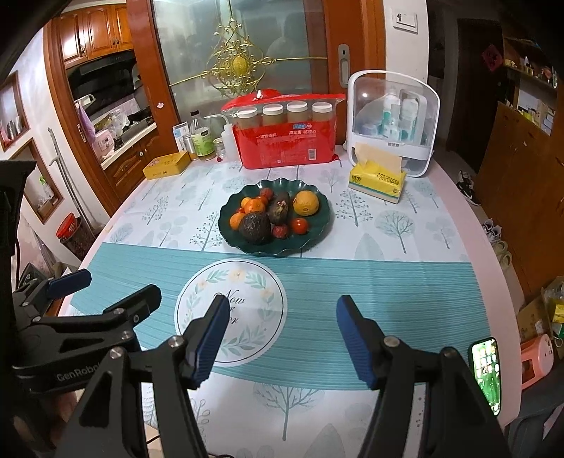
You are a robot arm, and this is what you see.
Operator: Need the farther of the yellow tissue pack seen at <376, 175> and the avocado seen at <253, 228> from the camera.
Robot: The yellow tissue pack
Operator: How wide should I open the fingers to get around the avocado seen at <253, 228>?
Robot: About 60mm
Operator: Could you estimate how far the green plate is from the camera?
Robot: About 414mm
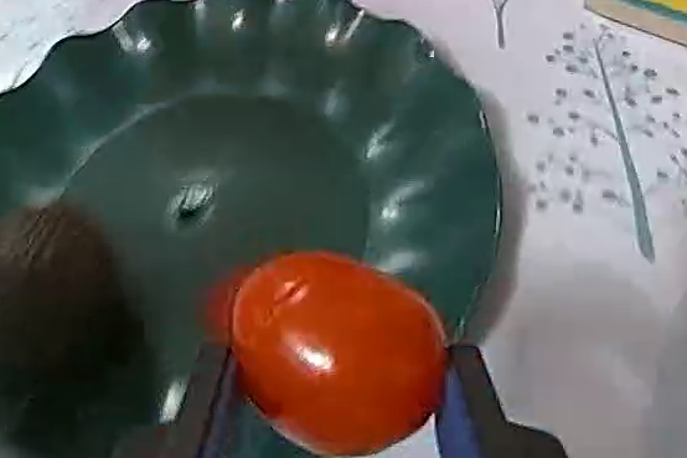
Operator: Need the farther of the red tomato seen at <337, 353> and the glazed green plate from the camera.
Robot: The glazed green plate
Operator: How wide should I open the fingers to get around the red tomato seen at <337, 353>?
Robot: About 33mm
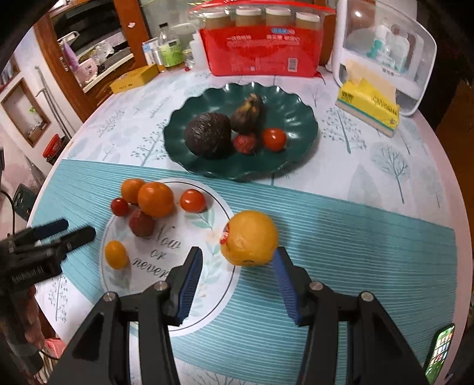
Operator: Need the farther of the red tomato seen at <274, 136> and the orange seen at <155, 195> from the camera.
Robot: The red tomato
